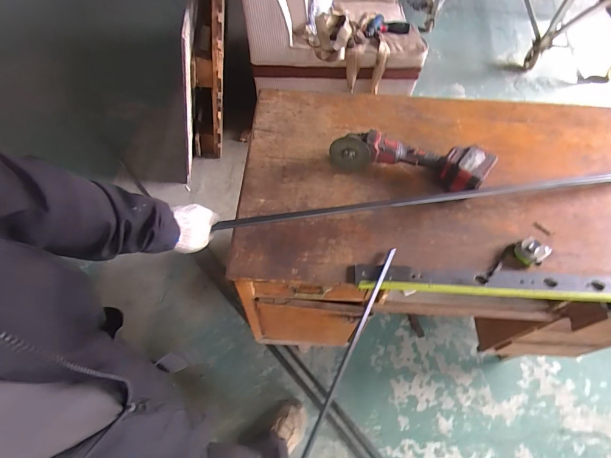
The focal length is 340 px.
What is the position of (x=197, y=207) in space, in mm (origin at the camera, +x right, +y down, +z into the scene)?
(-210, -42, 667)

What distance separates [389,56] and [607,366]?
1.60 m

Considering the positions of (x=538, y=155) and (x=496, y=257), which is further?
(x=538, y=155)

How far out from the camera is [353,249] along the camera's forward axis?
2.552 ft

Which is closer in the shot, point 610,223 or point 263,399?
point 610,223

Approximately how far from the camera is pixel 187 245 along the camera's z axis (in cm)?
62.6

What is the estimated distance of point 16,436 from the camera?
0.688ft

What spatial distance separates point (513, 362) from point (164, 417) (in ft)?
4.76

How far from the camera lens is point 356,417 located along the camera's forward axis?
4.169 feet

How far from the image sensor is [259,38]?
1.53 m

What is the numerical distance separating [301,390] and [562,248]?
0.99 m

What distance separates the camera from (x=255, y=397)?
130.2 centimetres

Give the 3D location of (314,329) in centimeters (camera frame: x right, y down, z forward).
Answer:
(2.8, 31.4, 107.6)

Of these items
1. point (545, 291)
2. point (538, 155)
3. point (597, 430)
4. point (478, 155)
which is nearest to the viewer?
point (545, 291)

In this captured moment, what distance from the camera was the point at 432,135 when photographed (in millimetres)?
981

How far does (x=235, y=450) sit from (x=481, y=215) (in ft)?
2.57

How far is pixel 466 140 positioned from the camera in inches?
38.22

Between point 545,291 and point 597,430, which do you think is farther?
point 597,430

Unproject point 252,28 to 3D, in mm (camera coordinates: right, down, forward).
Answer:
(-229, -870, 1495)

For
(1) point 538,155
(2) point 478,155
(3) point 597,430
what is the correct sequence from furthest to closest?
(3) point 597,430
(1) point 538,155
(2) point 478,155

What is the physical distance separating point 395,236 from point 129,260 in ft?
4.15

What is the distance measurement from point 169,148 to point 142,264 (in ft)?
2.12

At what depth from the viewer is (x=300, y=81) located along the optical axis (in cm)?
173.4
